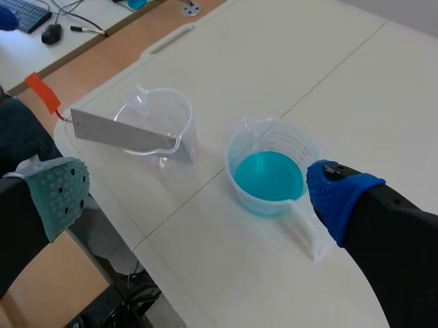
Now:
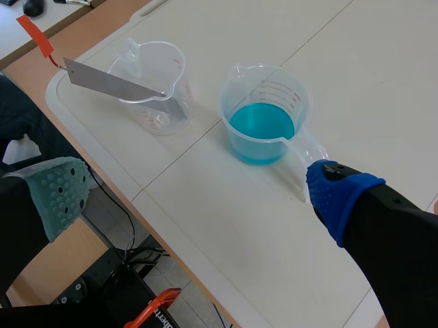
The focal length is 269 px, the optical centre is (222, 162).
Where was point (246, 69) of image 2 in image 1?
[254, 122]
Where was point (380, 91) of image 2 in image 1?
[392, 139]
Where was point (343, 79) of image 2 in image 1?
[355, 125]
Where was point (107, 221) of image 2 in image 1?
[111, 243]
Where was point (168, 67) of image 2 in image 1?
[175, 112]
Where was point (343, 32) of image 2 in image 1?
[354, 75]
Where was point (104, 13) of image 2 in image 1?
[117, 42]
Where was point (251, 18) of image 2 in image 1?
[261, 58]
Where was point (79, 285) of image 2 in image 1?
[76, 324]
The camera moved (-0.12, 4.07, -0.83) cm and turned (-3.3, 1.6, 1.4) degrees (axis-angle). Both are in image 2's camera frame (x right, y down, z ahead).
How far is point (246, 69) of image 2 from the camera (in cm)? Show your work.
In image 1: (254, 122)
Lens distortion: small
With the camera's turn undone = (254, 122) rotated by (3.3, -1.6, -1.4) degrees = (246, 105)
Shift in y = 105 - 69 = 36 px
Pixels from centre = 105 - 162 = -57 px
Depth = (focal length * move down - pixels from centre * move ahead) / shift = (269 * 4.07 - (-57) * (-0.83)) / 36 = (1094.83 - 47.31) / 36 = 1047.52 / 36 = 29.1 cm
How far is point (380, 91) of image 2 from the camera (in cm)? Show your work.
In image 1: (392, 139)
Lens distortion: small
With the camera's turn undone = (392, 139) rotated by (3.3, -1.6, -1.4) degrees = (382, 120)
Shift in y = 120 - 91 = 29 px
Pixels from centre = 120 - 162 = -42 px
Depth = (focal length * move down - pixels from centre * move ahead) / shift = (269 * 4.07 - (-42) * (-0.83)) / 29 = (1094.83 - 34.86) / 29 = 1059.97 / 29 = 36.6 cm
